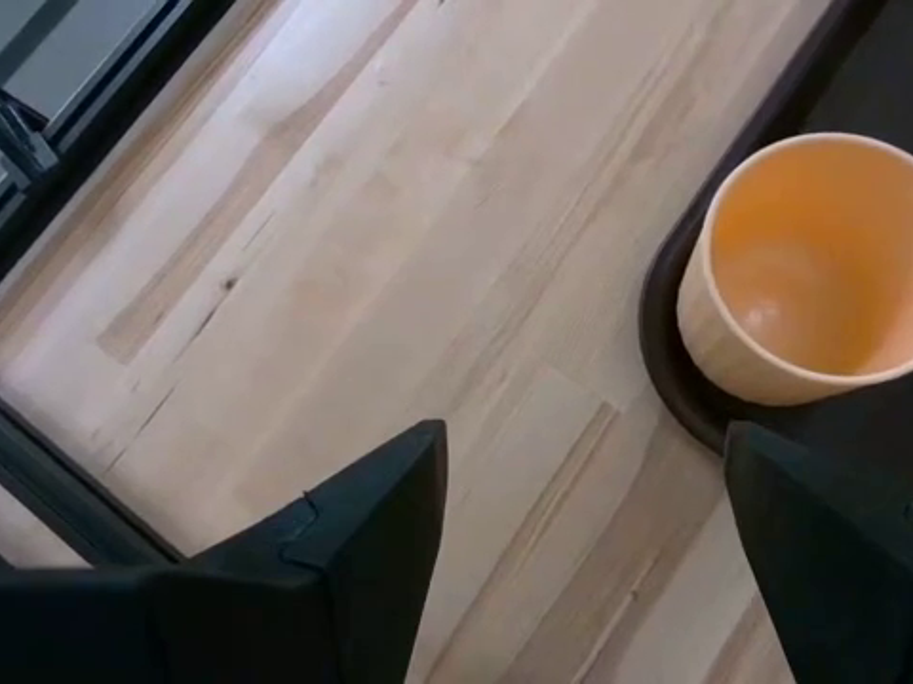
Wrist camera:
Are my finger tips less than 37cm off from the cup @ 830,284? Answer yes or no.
Yes.
